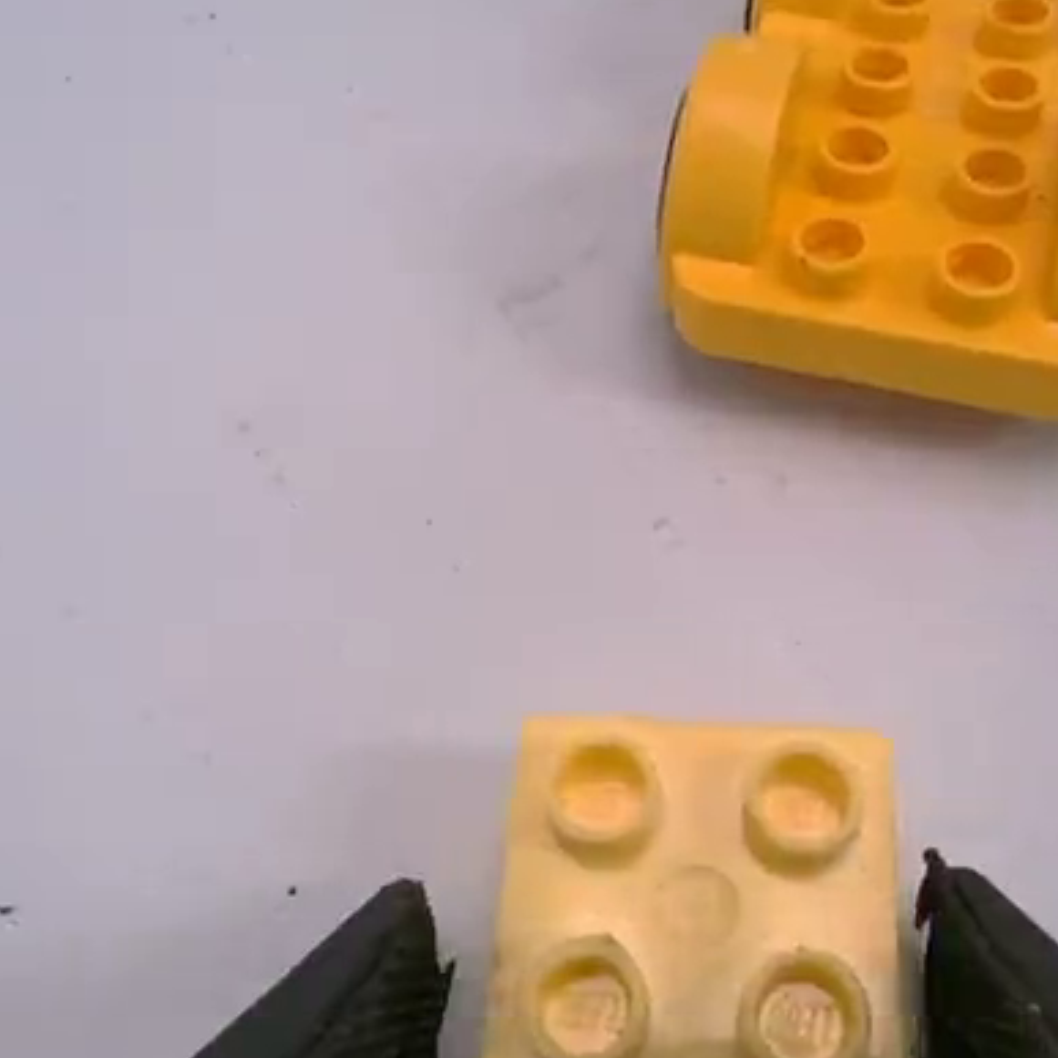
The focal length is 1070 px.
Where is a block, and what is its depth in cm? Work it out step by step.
Pixel: (698, 1029)
Opposite edges: (496, 955), (898, 955)
Apparent span = 898 - 496 = 402 px
True span ≈ 3.2 cm
Depth = focal length * true span / apparent span = 1070 * 3.2 / 402 = 8.5 cm
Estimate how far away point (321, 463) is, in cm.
13.3
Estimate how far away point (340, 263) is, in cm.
15.1
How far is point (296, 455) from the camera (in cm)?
13.4
